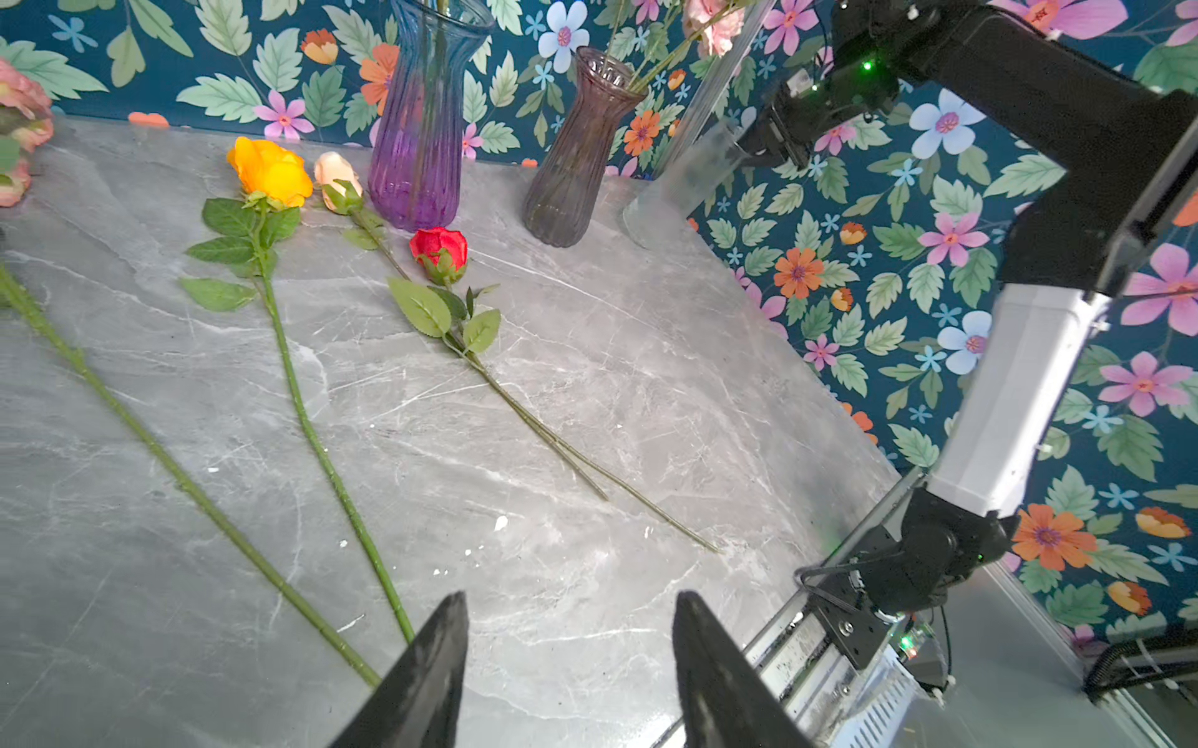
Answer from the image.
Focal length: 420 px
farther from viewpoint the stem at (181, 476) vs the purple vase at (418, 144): The purple vase
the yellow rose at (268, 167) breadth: 5.1 centimeters
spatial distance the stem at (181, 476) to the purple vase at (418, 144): 35.7 centimeters
